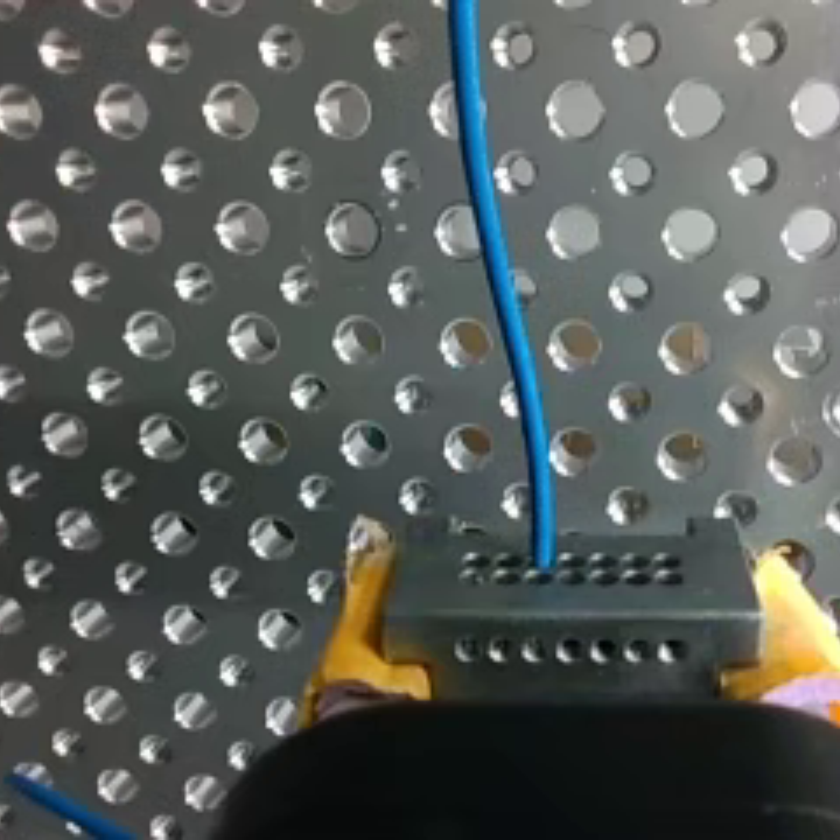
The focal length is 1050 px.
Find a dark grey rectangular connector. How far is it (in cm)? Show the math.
Location: (617, 624)
Edge pixels: (386, 612), (757, 608)
Apparent size = √((757 − 386)² + (612 − 608)²) = 371 px
Real size ≈ 4.5 cm
Depth = focal length × real size / apparent size = 1050 × 4.5 / 371 = 12.7 cm
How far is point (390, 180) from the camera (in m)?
0.19
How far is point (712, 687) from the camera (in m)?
0.13
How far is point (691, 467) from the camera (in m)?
0.20
